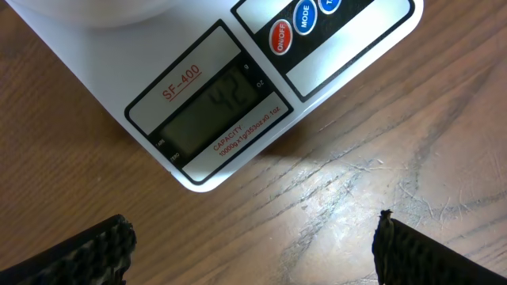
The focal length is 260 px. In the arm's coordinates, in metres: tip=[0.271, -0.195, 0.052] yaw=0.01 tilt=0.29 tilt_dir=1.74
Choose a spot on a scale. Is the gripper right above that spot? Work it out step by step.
Scale: at (207, 75)
Going straight down, the gripper lands at: (258, 180)
Error right in the image ≈ -0.025 m
Error up in the image ≈ 0.060 m
Image right, in the arm's axes = (cos(yaw), sin(yaw)) = (cos(0.01), sin(0.01)) = (1.000, 0.010)
Image up, in the arm's axes = (-sin(yaw), cos(yaw)) = (-0.010, 1.000)
Move = error right × image right + error up × image up = -0.025 × (1.000, 0.010) + 0.060 × (-0.010, 1.000) = (-0.026, 0.060) m
Goal = tip + move = (0.271, -0.195) + (-0.026, 0.060) = (0.245, -0.135) m
Length of the move = √((-0.026)² + 0.060²) = 0.065 m
Lined up (within 0.02 m)? 0.065 ≥ 0.02, so no
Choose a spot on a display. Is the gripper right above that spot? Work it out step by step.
Display: at (230, 97)
Going straight down, the gripper lands at: (258, 180)
Error right in the image ≈ -0.015 m
Error up in the image ≈ 0.049 m
Image right, in the arm's axes = (cos(yaw), sin(yaw)) = (cos(0.01), sin(0.01)) = (1.000, 0.010)
Image up, in the arm's axes = (-sin(yaw), cos(yaw)) = (-0.010, 1.000)
Move = error right × image right + error up × image up = -0.015 × (1.000, 0.010) + 0.049 × (-0.010, 1.000) = (-0.015, 0.049) m
Goal = tip + move = (0.271, -0.195) + (-0.015, 0.049) = (0.256, -0.146) m
Length of the move = √((-0.015)² + 0.049²) = 0.051 m
Lined up (within 0.02 m)? 0.051 ≥ 0.02, so no
